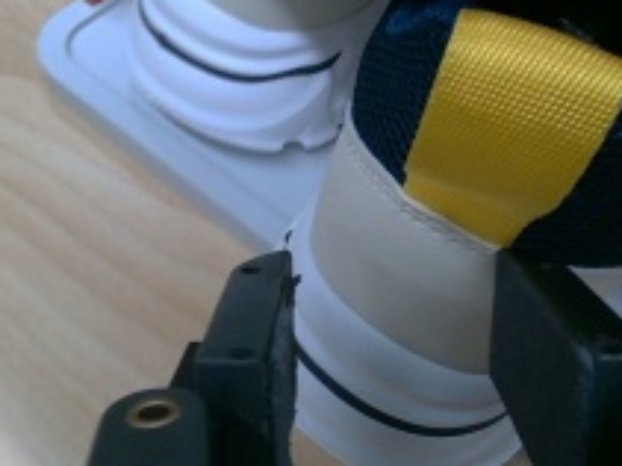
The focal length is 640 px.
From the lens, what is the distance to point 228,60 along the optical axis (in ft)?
0.597

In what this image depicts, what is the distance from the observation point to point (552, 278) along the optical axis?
0.089 meters

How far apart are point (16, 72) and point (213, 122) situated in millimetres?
86

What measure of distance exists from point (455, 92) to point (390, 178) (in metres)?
0.022

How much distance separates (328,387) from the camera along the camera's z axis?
144 mm

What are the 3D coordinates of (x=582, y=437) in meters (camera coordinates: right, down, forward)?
(0.031, 0.024, 0.072)

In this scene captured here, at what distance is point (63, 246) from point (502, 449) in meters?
0.139

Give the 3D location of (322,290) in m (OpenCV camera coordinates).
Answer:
(0.003, 0.012, 0.130)

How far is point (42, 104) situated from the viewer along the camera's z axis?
0.222 m

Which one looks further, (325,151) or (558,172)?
(325,151)

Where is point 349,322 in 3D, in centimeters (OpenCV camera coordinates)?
(0.8, 1.9, 13.1)

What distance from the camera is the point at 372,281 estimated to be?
0.130 metres

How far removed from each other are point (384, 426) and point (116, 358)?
0.080 m

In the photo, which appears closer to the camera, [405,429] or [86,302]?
[405,429]

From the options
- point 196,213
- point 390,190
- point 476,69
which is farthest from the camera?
point 196,213

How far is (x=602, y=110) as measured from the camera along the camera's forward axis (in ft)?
0.307

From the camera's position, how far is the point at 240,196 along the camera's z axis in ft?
0.654

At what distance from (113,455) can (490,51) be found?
0.067m

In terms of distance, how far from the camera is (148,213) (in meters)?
0.203

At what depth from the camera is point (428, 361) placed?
132 millimetres

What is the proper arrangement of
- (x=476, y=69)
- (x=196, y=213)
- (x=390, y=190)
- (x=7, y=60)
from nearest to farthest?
1. (x=476, y=69)
2. (x=390, y=190)
3. (x=196, y=213)
4. (x=7, y=60)

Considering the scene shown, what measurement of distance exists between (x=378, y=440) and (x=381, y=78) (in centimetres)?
8.6

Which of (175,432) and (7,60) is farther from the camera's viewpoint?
(7,60)
